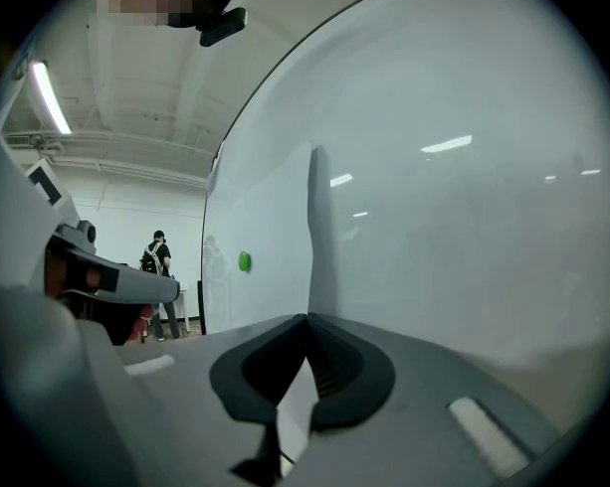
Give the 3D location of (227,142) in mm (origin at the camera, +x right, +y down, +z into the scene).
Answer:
(-266, -342, 420)

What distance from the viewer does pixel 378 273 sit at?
8.3 centimetres

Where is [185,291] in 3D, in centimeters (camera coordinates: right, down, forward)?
(-225.4, 92.8, 235.8)

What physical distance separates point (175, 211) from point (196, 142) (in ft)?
4.897

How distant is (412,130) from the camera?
6.7 cm

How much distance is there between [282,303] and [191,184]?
10.931ft

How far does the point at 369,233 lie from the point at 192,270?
11.208ft

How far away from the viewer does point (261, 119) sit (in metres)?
0.231

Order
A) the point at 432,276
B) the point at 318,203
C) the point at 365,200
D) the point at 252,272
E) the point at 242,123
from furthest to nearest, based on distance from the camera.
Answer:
the point at 242,123 → the point at 252,272 → the point at 318,203 → the point at 365,200 → the point at 432,276

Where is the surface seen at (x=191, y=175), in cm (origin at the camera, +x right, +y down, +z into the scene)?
(-216.0, -127.7, 230.7)

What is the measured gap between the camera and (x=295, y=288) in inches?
5.26

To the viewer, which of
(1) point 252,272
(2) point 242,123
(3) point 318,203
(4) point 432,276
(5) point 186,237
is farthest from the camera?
(5) point 186,237

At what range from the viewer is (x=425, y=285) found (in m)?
0.064

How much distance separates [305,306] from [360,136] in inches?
5.62

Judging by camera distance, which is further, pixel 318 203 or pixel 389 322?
pixel 318 203

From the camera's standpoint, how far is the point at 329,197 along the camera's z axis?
0.365 ft

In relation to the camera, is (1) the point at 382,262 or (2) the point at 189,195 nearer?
(1) the point at 382,262

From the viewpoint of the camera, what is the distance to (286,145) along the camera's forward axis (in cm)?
15.9

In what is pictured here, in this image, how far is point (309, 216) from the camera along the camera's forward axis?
125mm

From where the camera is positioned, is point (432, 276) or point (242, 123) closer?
point (432, 276)

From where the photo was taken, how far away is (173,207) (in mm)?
2381

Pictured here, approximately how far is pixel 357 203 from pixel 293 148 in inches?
4.22

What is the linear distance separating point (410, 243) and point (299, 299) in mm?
98
